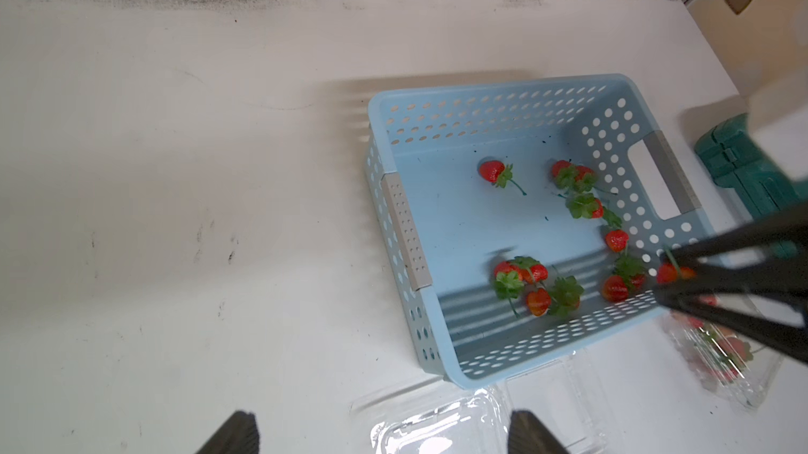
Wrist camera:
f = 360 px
Could you tell me how far to the left or right the blue basket near (483,93) is from the fingers, in cm? Roughly is fine. Spell it out.
right by nine centimetres
Report the distance the blue basket near (483,93) lies ahead of the fingertips along the gripper's heading. Report lengths in cm. Roughly is fine. Spell it out.
twenty-seven centimetres
Which direction along the image's vertical axis must the gripper shift to point at the blue basket near (483,93)?
up
